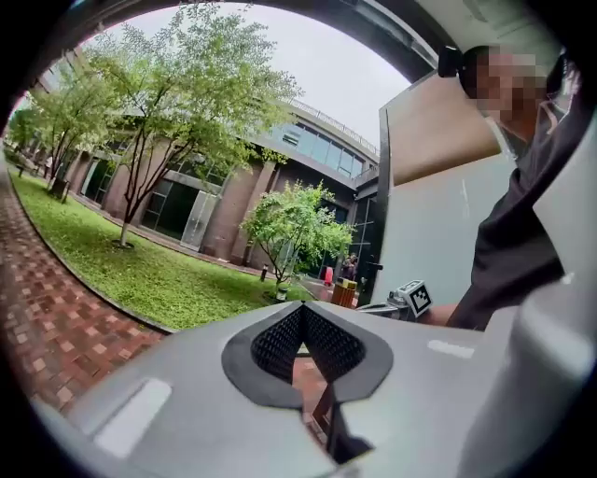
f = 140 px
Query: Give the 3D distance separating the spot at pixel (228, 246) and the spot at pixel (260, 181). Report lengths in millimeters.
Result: About 3323 millimeters apart.
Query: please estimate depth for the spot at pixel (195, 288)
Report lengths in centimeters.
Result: Around 210.3 centimeters.
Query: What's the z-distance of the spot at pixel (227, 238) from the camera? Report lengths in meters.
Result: 5.820 meters, roughly.
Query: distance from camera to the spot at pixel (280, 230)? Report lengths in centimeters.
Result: 270.2 centimeters, roughly.
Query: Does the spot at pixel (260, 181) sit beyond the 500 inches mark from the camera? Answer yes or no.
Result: no
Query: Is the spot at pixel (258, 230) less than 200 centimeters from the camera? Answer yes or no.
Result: no
